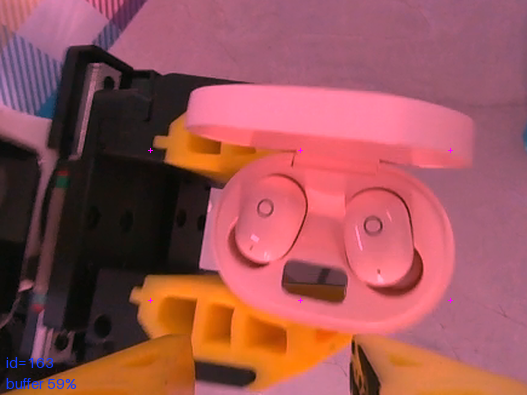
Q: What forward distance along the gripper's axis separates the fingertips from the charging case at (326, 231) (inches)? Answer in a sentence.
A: Depth-wise, along the approach, the charging case at (326, 231) lies in front of the fingers by 1.1 in.
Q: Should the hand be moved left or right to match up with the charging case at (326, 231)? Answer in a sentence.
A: The charging case at (326, 231) is positioned to the gripper's right.
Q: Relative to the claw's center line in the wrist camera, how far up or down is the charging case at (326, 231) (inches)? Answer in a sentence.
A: In the tool frame, the up-or-down offset from the tool line to the charging case at (326, 231) is 0.5 in up.
